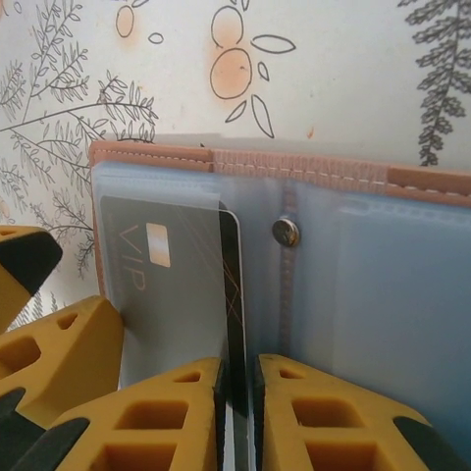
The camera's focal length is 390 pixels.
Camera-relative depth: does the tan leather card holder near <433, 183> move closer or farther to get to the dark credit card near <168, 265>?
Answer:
farther
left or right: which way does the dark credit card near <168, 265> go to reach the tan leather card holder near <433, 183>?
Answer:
right
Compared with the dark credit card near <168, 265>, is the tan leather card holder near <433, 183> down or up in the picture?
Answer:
up
